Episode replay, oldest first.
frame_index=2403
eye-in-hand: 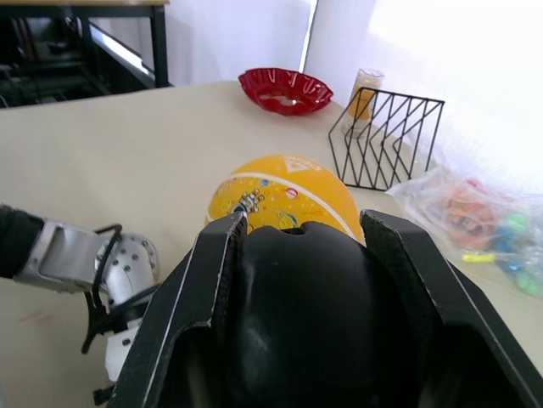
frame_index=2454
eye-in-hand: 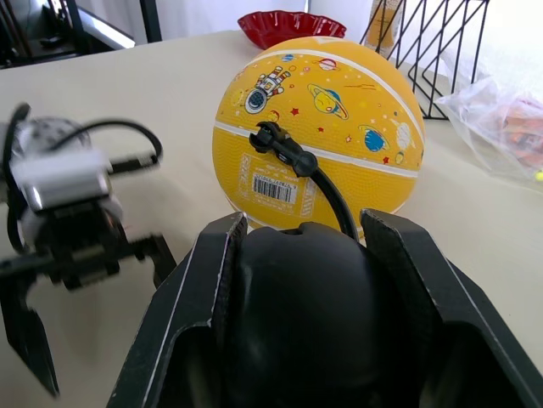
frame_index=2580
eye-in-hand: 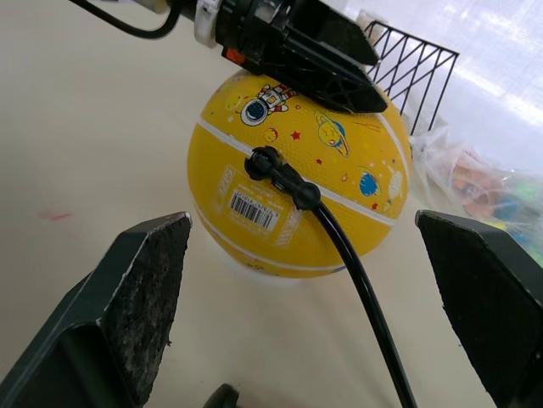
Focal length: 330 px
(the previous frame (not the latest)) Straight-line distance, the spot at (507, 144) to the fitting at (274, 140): 38.0 cm.
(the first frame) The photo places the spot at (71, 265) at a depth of 30.6 cm.
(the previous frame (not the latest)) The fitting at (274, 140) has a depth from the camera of 19.4 cm.
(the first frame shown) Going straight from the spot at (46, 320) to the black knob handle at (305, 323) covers 39.6 cm.
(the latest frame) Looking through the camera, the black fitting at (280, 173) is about 18.0 cm away.
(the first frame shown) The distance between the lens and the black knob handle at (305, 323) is 6.4 cm.
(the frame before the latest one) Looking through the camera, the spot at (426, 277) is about 6.1 cm away.
